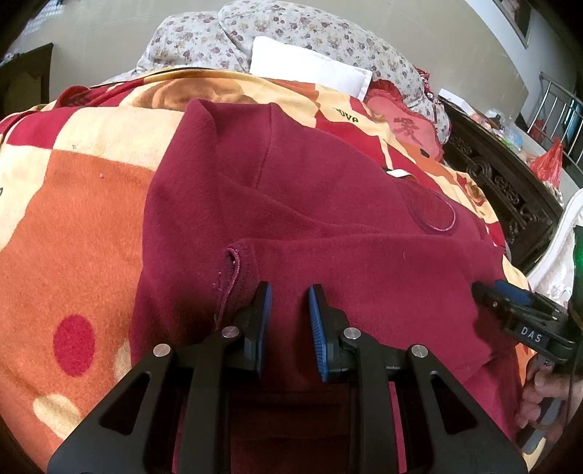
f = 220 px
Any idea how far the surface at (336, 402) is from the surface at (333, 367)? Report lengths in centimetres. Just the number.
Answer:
4.1
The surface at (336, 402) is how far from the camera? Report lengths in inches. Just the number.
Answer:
3.3
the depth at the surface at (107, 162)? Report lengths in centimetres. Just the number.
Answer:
10.4
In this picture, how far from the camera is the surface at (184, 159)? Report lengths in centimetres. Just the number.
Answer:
9.3
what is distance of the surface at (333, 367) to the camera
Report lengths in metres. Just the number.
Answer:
0.066
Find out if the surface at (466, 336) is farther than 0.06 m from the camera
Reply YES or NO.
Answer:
YES.
